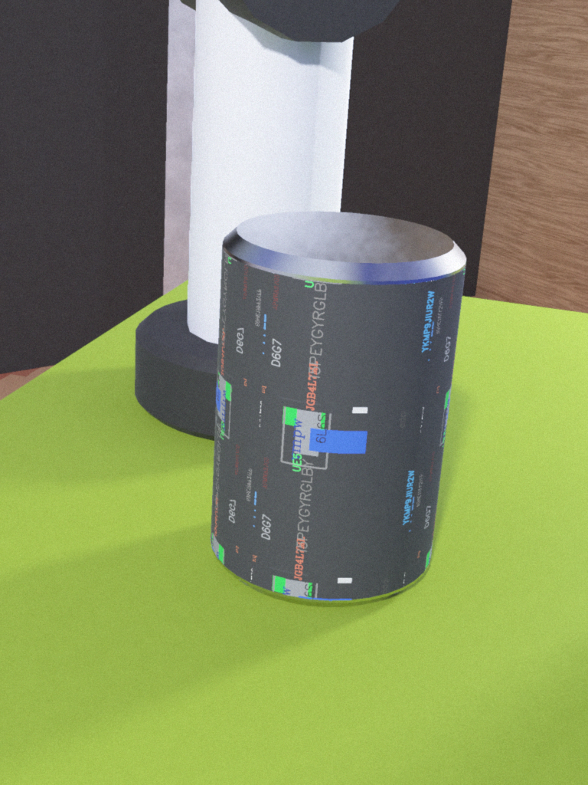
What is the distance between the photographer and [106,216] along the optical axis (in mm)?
3177

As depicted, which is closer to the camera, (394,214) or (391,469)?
(391,469)

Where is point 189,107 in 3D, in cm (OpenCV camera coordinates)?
(-24.1, -65.6, 256.4)

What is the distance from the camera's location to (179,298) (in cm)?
64.6

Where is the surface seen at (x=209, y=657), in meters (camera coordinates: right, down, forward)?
(-0.024, 0.075, 0.317)

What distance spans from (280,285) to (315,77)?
0.490 ft

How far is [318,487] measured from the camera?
32.6 cm

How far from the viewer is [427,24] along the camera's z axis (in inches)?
143.39

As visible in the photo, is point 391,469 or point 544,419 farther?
point 544,419

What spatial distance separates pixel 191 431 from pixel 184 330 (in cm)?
4.9

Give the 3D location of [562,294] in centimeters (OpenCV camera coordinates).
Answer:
(93.4, -34.0, 386.7)

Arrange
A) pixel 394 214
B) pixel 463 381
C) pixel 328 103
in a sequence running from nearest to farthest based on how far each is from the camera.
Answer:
pixel 328 103, pixel 463 381, pixel 394 214

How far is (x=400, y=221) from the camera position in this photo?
14.13 inches

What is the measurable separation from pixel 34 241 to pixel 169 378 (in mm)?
2731

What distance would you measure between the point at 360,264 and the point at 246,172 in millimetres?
145

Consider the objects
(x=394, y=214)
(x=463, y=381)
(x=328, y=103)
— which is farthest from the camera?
(x=394, y=214)

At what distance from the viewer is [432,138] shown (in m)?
3.82

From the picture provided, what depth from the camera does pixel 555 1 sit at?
3683mm

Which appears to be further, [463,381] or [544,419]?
[463,381]

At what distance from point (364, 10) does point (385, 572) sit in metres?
0.21

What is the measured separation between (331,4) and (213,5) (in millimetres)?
48

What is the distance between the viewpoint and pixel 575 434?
490 millimetres

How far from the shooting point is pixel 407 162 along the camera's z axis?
3.79 metres
